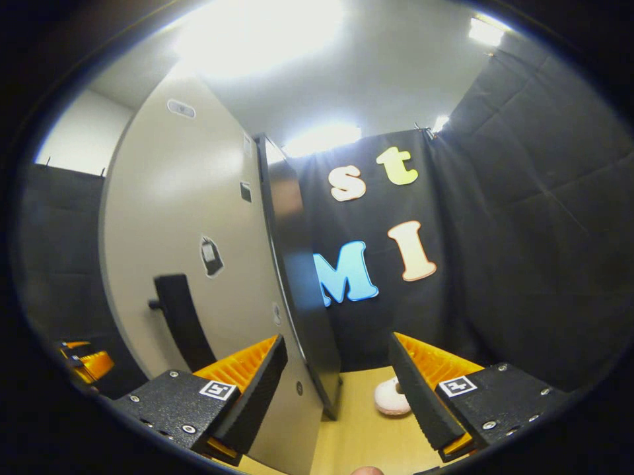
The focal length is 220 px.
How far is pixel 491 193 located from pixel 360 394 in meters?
0.97

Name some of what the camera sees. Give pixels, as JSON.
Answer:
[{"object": "wooden table", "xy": [367, 429]}]

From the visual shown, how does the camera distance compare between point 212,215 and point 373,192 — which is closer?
point 212,215

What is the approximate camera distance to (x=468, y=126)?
2.072 feet

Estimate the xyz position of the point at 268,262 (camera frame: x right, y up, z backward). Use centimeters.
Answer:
(-10.0, -5.7, -42.1)

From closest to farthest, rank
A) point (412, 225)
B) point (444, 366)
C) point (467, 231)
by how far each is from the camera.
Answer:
point (444, 366)
point (467, 231)
point (412, 225)

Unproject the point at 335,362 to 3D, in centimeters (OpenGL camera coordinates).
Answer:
(5.3, -47.3, -58.9)

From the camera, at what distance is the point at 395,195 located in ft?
3.39

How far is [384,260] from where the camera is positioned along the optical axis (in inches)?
36.52

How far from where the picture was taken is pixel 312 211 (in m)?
1.12

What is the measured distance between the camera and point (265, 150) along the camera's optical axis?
0.49 meters

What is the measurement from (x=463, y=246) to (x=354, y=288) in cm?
56.1

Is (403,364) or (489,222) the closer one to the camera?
(403,364)

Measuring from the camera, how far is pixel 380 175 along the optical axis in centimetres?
110.7

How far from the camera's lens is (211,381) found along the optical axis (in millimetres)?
67

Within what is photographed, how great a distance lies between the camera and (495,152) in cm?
52.2

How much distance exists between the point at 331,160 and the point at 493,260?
1.08 metres

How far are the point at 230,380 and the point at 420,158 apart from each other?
4.363 ft
